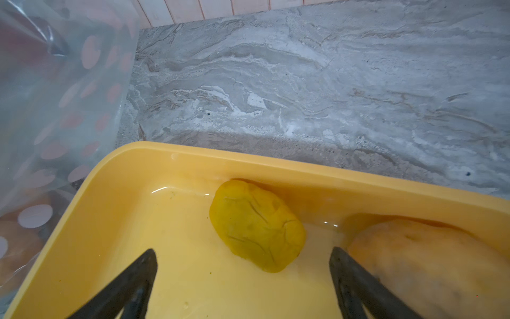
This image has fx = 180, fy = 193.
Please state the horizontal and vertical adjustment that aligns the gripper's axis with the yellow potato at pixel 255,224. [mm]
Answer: Right by 8 millimeters; down by 22 millimeters.
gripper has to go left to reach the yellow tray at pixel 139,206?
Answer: Yes.
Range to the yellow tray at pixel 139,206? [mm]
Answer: 223 millimeters.
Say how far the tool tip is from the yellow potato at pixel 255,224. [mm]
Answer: 50 millimeters.
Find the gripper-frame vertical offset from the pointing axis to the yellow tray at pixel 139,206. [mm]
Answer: Down by 63 millimeters.
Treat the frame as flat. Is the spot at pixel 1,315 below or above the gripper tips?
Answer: Below.
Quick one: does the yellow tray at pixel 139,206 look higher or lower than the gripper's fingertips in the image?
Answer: Higher.
